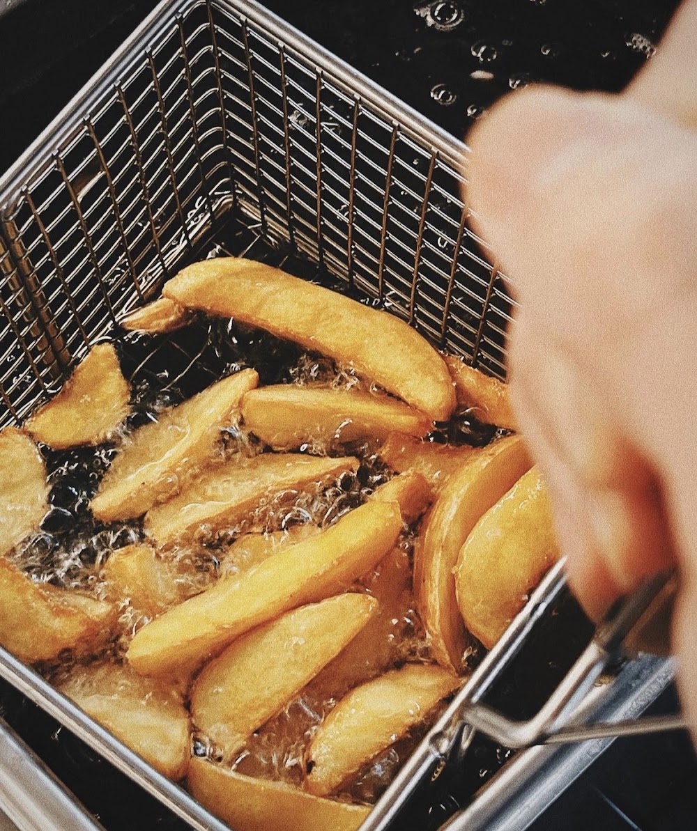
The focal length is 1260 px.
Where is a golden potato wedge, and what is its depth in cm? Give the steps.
Location: (322, 327)
Opposite edges: (187, 267), (452, 384)
Size in the image = √((452 - 187)² + (384 - 267)²) = 290 px
Physical size ≈ 9.4 cm
Distance from the camera = focal length × physical size / size in the image = 1260 × 9.4 / 290 = 40.8 cm
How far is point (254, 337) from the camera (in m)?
0.444
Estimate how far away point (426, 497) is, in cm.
39.5
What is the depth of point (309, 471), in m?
0.387
